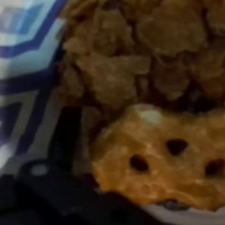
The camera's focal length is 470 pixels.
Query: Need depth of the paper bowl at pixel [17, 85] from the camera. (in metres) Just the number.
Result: 0.14
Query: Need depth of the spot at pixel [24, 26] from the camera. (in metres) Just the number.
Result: 0.13
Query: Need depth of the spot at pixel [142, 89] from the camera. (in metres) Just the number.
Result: 0.15
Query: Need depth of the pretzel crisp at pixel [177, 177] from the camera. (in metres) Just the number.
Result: 0.15
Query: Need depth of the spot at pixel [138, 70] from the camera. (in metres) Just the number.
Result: 0.15
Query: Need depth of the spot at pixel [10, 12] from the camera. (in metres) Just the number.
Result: 0.13
